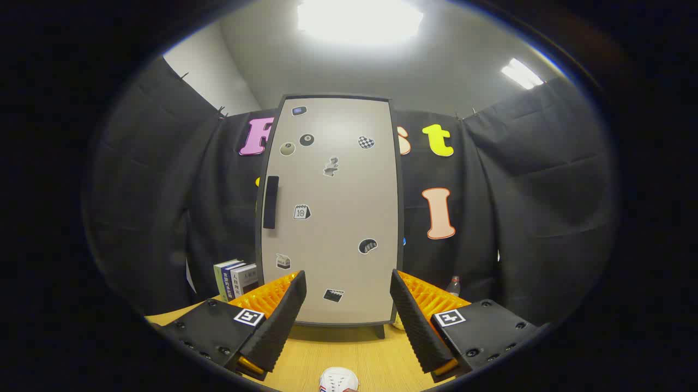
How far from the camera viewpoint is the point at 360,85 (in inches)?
65.82

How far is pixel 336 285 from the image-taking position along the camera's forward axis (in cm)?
41.2

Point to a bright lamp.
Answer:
(360, 19)

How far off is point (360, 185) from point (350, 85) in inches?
77.72

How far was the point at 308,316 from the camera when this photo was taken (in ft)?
1.263

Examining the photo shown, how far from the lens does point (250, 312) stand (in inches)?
2.52

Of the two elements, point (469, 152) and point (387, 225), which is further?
point (469, 152)

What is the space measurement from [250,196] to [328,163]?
60.1cm

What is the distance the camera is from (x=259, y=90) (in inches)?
65.30

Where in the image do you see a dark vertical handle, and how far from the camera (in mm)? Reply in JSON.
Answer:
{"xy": [270, 202], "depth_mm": 415}

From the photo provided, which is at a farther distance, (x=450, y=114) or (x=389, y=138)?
(x=450, y=114)

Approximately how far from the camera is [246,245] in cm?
75.9

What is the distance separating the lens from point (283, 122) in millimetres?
469

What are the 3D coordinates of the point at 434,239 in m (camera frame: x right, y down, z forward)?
(0.422, 0.224, 0.864)

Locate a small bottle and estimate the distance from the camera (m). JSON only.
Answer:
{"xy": [453, 285], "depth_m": 0.570}

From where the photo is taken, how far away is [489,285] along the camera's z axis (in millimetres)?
697

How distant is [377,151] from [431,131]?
2.571 ft

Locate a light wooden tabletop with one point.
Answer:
[376, 359]

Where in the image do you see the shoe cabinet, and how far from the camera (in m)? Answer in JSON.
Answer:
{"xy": [332, 212], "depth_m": 0.440}

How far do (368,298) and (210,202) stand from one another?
978 mm

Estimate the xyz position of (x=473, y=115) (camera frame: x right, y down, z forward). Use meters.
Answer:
(0.848, -0.724, 0.918)

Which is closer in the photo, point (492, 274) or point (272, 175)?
point (272, 175)
